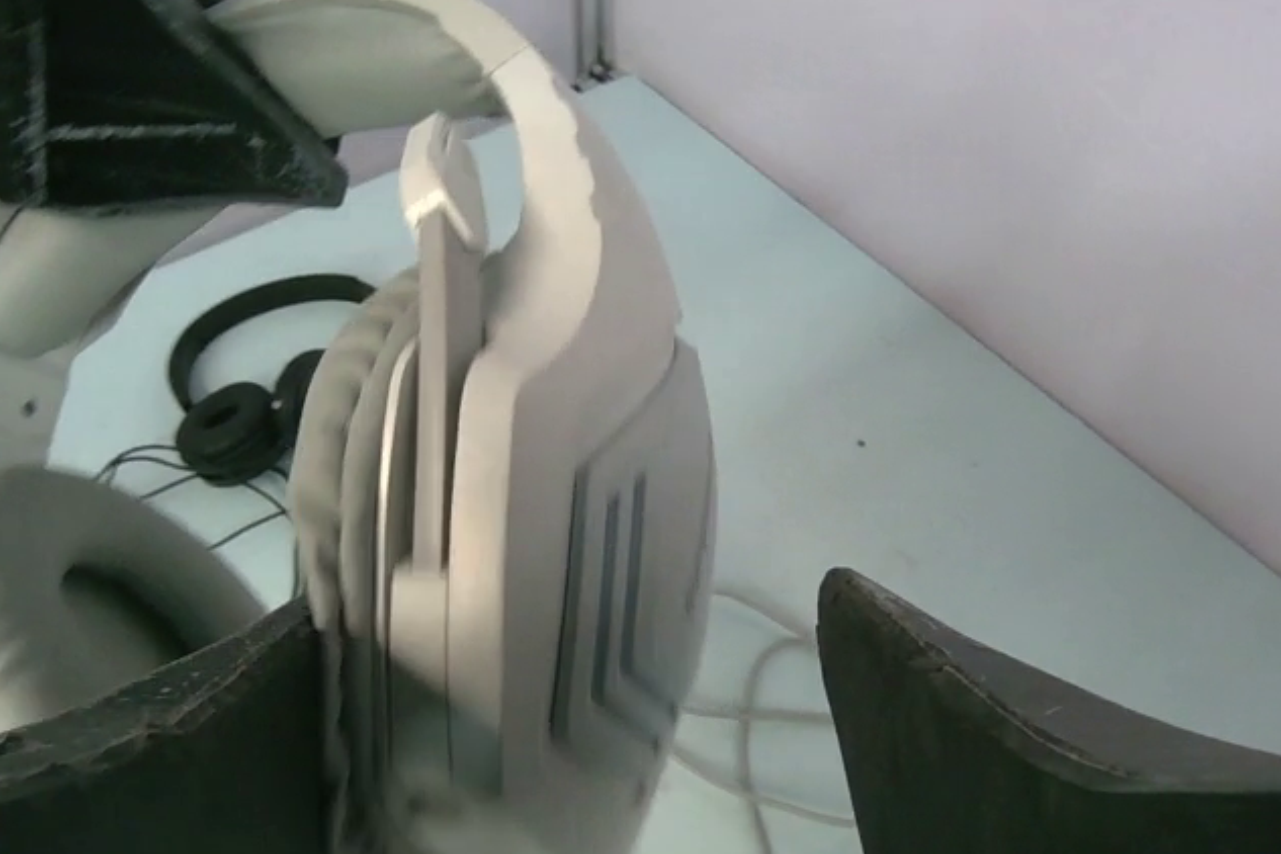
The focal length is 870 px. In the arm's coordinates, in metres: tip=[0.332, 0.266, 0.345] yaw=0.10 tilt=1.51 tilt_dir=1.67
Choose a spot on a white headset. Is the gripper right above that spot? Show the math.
White headset: at (500, 480)
Going straight down, the gripper lands at: (595, 585)
Gap right in the image ≈ -0.012 m
Gap up in the image ≈ -0.008 m, after correcting for the viewing angle (in raw pixels, the point is above the landing spot)
Image right, in the arm's axes = (cos(yaw), sin(yaw)) = (cos(0.10), sin(0.10)) = (0.995, 0.100)
Image up, in the arm's axes = (-sin(yaw), cos(yaw)) = (-0.100, 0.995)
Move = gap right · image right + gap up · image up = -0.012 · (0.995, 0.100) + (-0.008) · (-0.100, 0.995) = (-0.011, -0.009) m
New position = tip + move = (0.332, 0.266) + (-0.011, -0.009) = (0.321, 0.257) m
Length of the move = √((-0.011)² + (-0.009)²) = 0.014 m
Lined up (within 0.02 m)? 0.014 < 0.02, so yes
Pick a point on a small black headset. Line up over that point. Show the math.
Small black headset: at (237, 428)
Going straight down, the gripper lands at: (595, 585)
Gap right in the image ≈ -0.224 m
Gap up in the image ≈ 0.267 m
Image right, in the arm's axes = (cos(yaw), sin(yaw)) = (cos(0.10), sin(0.10)) = (0.995, 0.100)
Image up, in the arm's axes = (-sin(yaw), cos(yaw)) = (-0.100, 0.995)
Move = gap right · image right + gap up · image up = -0.224 · (0.995, 0.100) + 0.267 · (-0.100, 0.995) = (-0.250, 0.243) m
New position = tip + move = (0.332, 0.266) + (-0.250, 0.243) = (0.082, 0.509) m
Length of the move = √((-0.250)² + 0.243²) = 0.349 m
Already lined up (within 0.02 m)? 0.349 ≥ 0.02, so no
